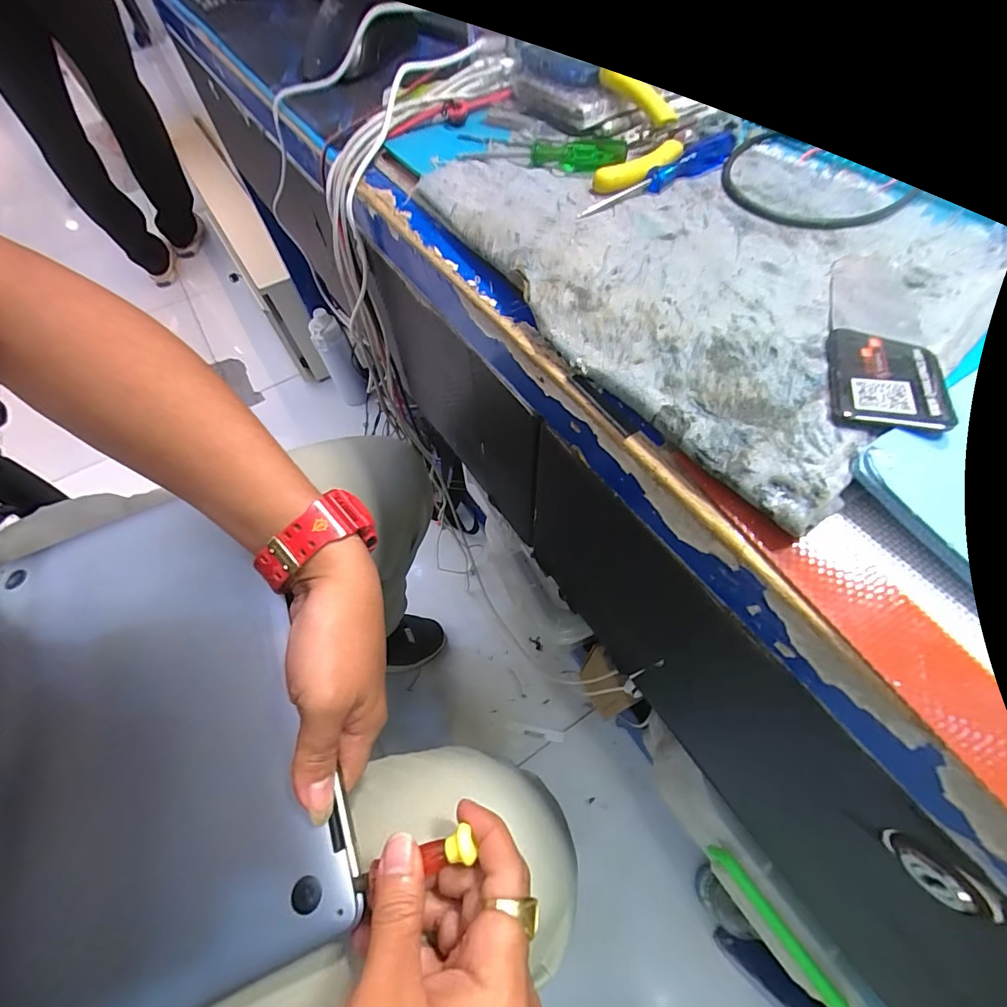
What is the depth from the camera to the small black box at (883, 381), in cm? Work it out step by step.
Edge pixels: (827, 387), (947, 388)
Actual size across the view ≈ 4.4 cm
Size in the image = √((947 - 827)² + (388 - 387)²) = 120 px
Focal length ≈ 440 px
Depth = focal length × actual size / size in the image = 440 × 4.4 / 120 = 16.1 cm
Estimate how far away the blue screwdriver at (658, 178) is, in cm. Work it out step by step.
Edge pixels: (579, 214), (736, 147)
Actual size across the view ≈ 10.1 cm
Size in the image = √((736 - 579)² + (214 - 147)²) = 171 px
Depth = focal length × actual size / size in the image = 440 × 10.1 / 171 = 26.0 cm
